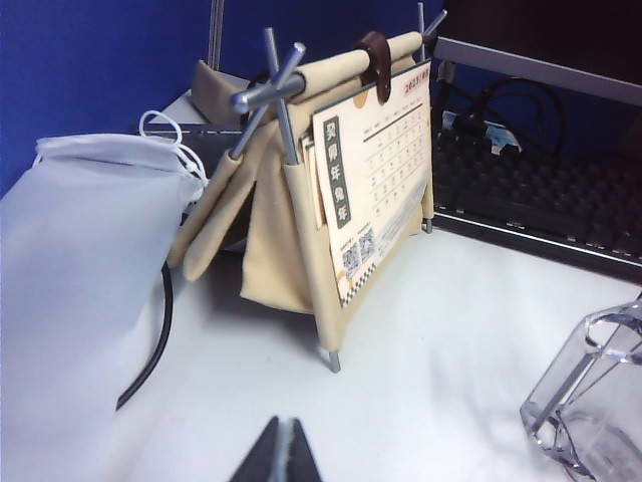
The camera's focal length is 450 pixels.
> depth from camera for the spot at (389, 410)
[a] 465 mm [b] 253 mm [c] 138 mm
b
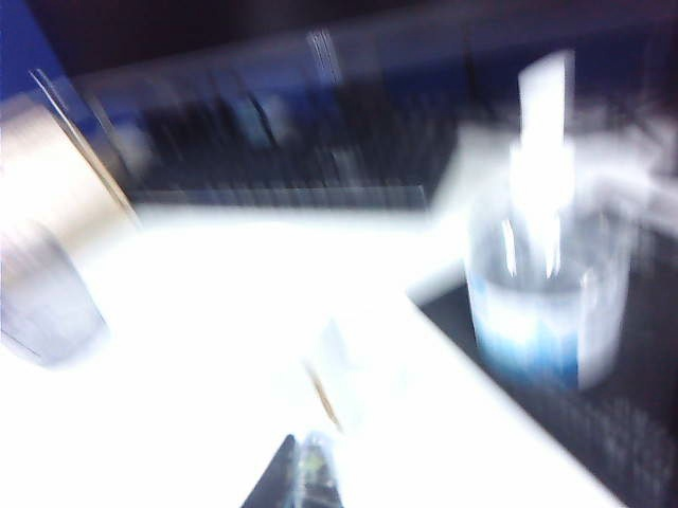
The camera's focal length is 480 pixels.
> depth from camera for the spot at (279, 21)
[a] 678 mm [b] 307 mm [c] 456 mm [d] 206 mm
c
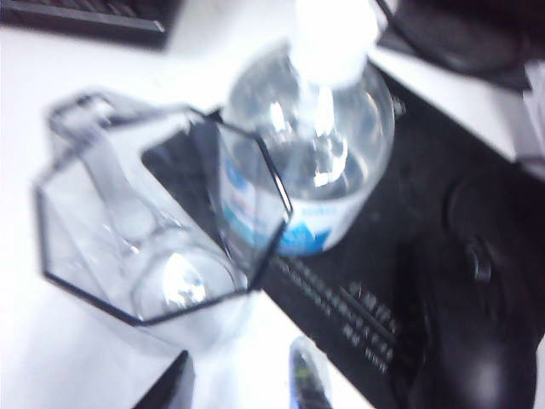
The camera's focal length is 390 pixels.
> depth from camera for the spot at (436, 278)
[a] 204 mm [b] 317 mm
a
